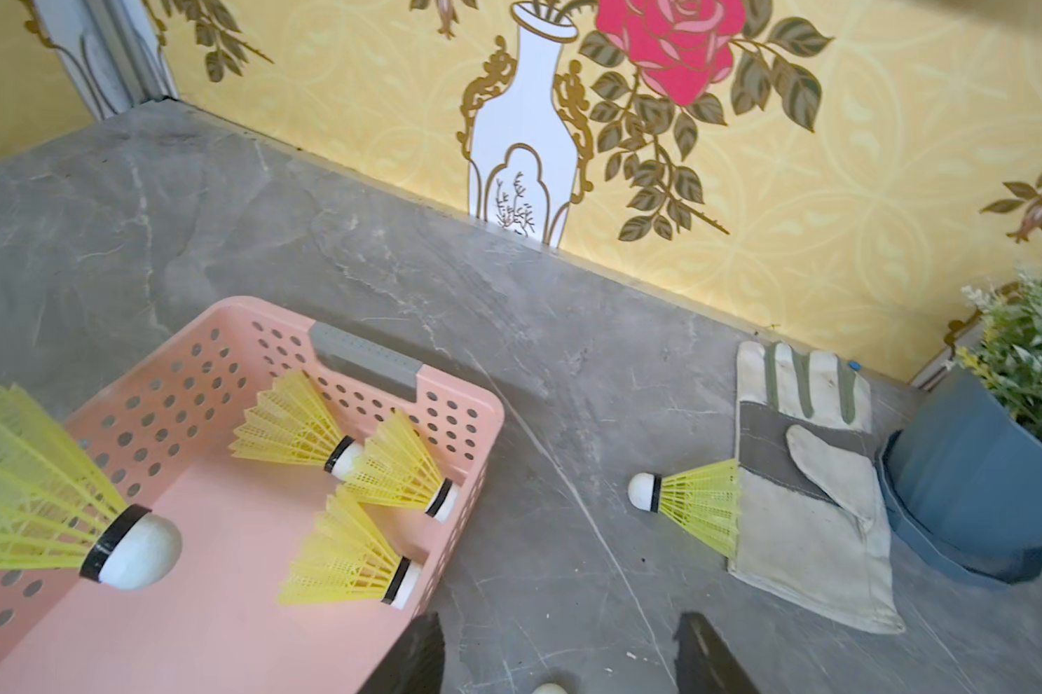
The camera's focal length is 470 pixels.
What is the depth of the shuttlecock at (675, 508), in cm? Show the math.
Real span ≈ 7.1 cm
Edges: (638, 508), (737, 508)
Span in the image = 737 − 638 = 99 px
Distance = focal length × real span / span in the image = 470 × 7.1 / 99 = 33.7 cm
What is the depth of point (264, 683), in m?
0.267
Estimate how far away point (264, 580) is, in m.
0.298
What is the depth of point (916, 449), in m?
0.389
